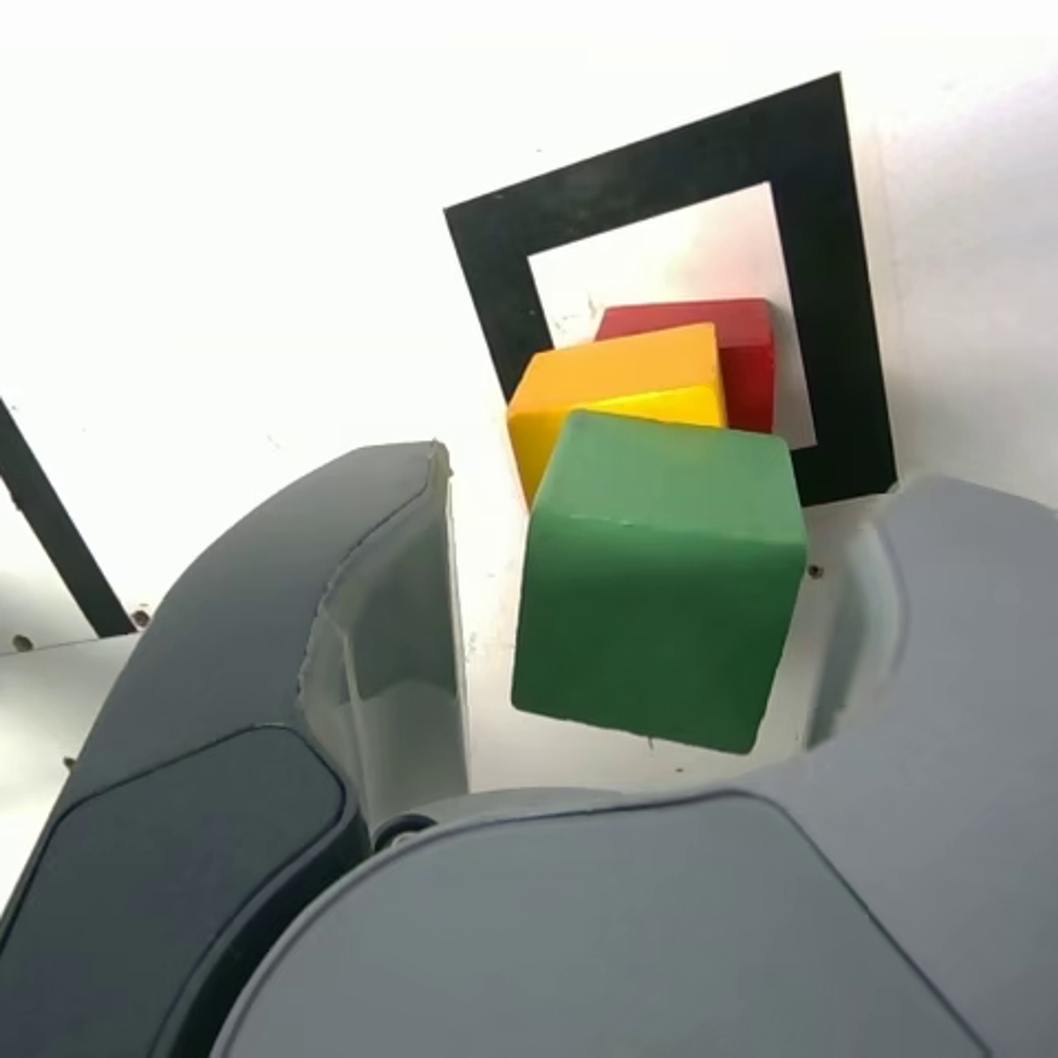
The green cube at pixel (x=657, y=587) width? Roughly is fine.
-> 4 cm
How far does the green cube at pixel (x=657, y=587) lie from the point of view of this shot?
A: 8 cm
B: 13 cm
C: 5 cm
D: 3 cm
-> B
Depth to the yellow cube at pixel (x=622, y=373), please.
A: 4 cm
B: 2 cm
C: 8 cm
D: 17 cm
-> D
